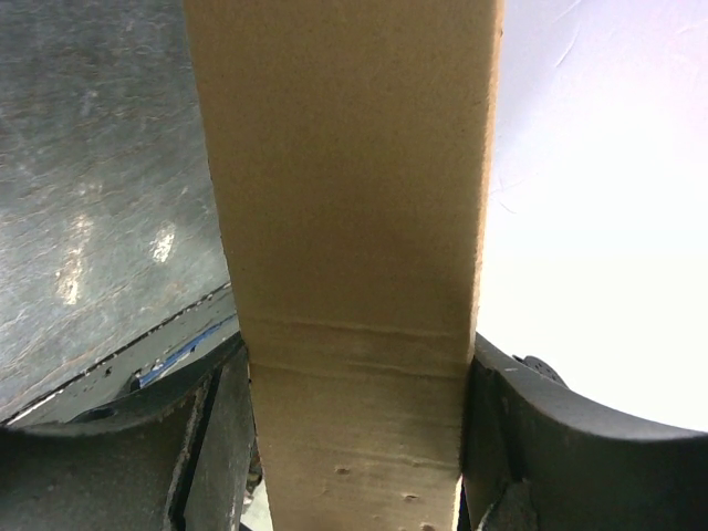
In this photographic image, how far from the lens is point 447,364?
0.100 metres

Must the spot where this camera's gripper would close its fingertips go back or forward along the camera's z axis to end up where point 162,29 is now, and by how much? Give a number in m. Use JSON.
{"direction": "forward", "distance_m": 0.021}

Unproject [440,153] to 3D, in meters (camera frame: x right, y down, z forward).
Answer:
(0.014, -0.020, 0.077)

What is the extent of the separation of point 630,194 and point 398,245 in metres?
0.759

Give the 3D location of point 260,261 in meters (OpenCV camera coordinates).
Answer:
(-0.022, -0.001, 0.096)

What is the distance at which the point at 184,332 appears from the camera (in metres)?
0.380

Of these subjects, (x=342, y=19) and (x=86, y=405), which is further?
(x=86, y=405)

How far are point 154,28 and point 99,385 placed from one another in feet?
0.778

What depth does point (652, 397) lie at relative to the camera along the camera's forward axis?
796mm

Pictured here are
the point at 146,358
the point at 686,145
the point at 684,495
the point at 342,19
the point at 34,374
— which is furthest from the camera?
the point at 686,145

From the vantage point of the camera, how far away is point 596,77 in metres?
0.667

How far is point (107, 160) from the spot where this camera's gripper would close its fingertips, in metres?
0.130

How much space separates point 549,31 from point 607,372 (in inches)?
23.82

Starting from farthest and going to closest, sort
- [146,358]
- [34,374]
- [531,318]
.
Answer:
[531,318] → [146,358] → [34,374]

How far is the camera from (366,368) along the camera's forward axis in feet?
0.332

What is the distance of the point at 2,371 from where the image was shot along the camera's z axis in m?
0.202

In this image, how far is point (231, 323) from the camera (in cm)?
48.5

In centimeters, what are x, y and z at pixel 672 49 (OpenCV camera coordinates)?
(45.6, -31.9, 63.0)

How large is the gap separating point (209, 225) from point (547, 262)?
646 mm

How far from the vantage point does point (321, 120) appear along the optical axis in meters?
0.079

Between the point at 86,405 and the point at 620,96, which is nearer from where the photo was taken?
the point at 86,405

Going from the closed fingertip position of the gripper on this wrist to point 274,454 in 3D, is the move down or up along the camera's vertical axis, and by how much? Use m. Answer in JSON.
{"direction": "down", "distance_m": 0.033}

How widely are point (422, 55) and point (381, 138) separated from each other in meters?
0.015

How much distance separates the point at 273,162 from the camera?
0.277 ft

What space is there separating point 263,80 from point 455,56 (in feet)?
0.111

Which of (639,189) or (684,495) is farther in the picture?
(639,189)

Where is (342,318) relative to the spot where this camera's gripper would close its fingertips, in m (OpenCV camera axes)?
(-0.002, -0.008, -0.052)
